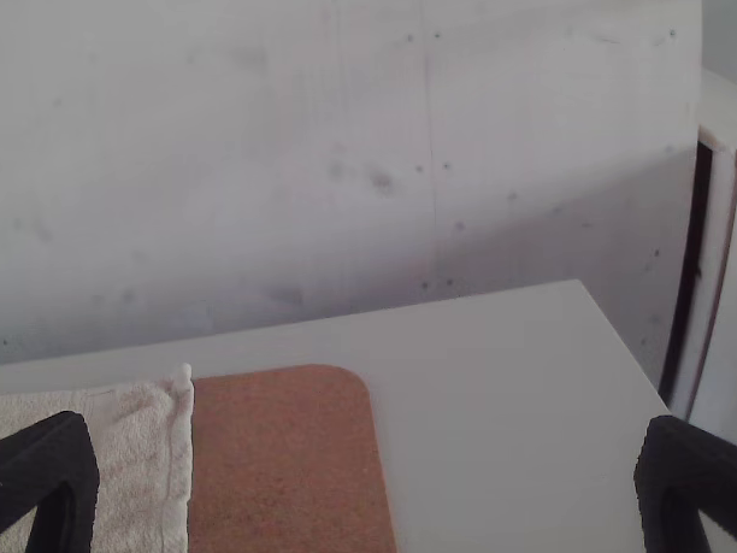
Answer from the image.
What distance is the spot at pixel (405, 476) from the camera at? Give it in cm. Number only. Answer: 38.7
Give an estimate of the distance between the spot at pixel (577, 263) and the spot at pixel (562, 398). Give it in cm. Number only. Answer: 66.1
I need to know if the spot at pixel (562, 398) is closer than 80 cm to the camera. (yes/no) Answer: Yes
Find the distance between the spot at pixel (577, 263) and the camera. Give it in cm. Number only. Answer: 105.2
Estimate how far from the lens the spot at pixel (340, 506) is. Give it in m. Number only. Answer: 0.360
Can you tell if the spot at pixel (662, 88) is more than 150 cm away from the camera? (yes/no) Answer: No
